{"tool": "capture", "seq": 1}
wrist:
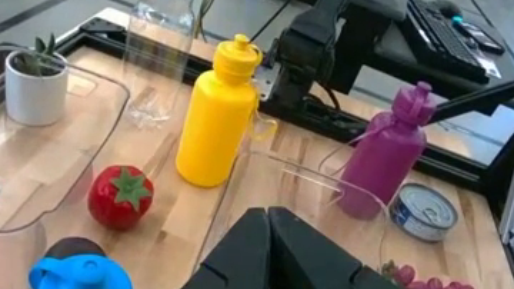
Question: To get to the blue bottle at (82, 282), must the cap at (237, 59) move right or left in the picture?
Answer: left

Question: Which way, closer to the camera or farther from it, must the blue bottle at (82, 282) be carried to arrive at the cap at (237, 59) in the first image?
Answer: farther

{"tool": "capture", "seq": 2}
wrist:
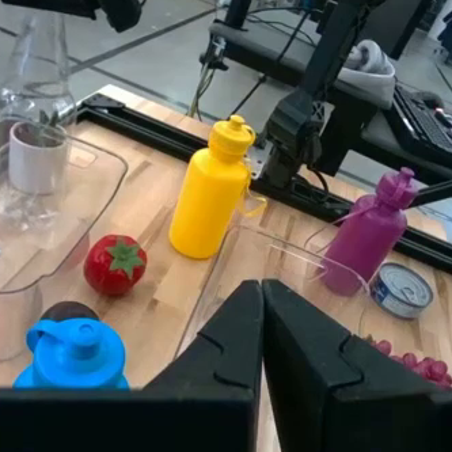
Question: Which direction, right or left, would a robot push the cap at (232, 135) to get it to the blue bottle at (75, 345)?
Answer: left

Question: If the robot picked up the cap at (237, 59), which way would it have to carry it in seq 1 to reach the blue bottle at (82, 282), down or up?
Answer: down

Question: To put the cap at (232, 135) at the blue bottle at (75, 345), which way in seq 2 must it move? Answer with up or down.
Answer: down

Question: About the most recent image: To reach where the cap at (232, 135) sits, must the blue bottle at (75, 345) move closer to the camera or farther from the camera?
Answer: farther

